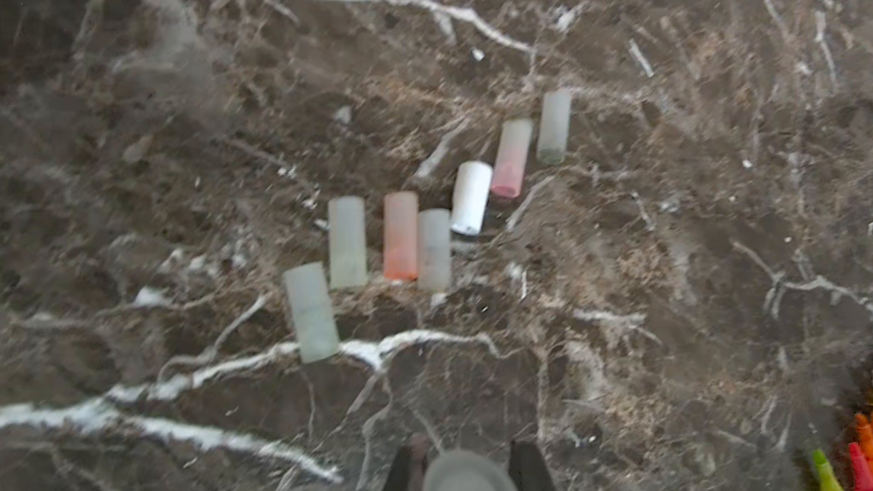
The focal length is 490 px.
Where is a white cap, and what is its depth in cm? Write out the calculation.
Pixel: (474, 175)
Endpoints: (462, 235), (477, 161)
Apparent size = sqrt((477 - 462)**2 + (235 - 161)**2) = 76 px
True size ~ 3.4 cm
Distance = focal length * true size / apparent size = 490 * 3.4 / 76 = 21.9 cm
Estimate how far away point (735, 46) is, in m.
0.36
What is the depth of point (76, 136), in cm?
18.7
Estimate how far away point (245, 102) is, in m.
0.21
